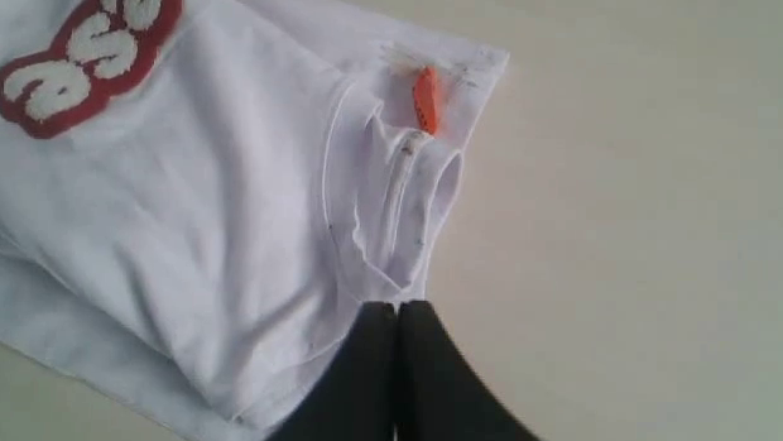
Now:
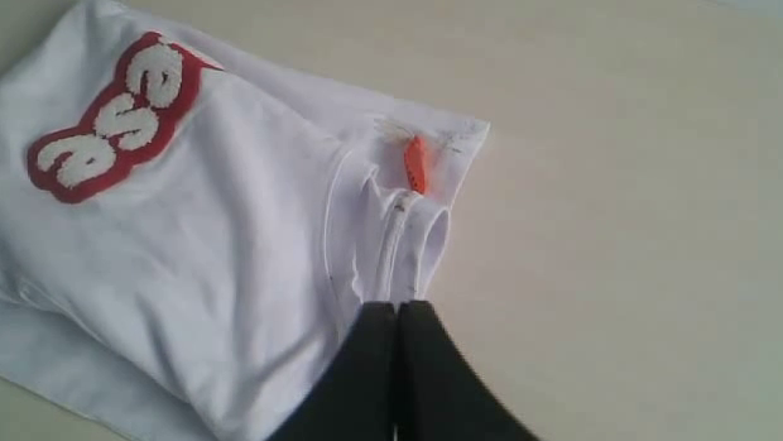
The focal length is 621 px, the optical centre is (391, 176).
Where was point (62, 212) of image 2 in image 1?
[31, 149]
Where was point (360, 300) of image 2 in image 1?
[362, 254]
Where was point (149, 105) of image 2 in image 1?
[127, 27]
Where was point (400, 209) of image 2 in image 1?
[408, 152]
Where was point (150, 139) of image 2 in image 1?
[129, 67]
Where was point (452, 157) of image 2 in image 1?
[467, 91]
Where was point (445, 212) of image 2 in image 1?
[457, 156]
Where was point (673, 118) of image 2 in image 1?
[716, 48]
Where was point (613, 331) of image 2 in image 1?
[638, 289]
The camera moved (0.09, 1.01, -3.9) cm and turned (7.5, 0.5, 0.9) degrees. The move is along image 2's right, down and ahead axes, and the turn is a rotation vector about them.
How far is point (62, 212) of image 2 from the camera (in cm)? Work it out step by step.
Match in image 1: (31, 149)
Lens distortion: small
Corrected for the turn = (31, 149) rotated by (-7.5, -0.5, -0.9) degrees = (23, 236)
Shift in x = 23 - 62 = -39 px
Pixels from centre = 23 - 391 = -368 px
Depth = (focal length × move right - pixels from centre × move ahead) / shift = (621 × 0.09 - (-368) × (-3.9)) / (-39) = (55.89 - 1435.2) / (-39) = -1379.31 / (-39) = 35.4 cm
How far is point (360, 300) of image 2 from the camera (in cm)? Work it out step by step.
Match in image 1: (362, 254)
Lens distortion: small
Corrected for the turn = (362, 254) rotated by (-7.5, -0.5, -0.9) degrees = (358, 339)
Shift in y = 339 - 300 = 39 px
Pixels from centre = 339 - 176 = 163 px
Depth = (focal length × move down - pixels from centre × move ahead) / shift = (621 × 1.01 - 163 × (-3.9)) / 39 = (627.21 - (-635.7)) / 39 = 1262.91 / 39 = 32.4 cm
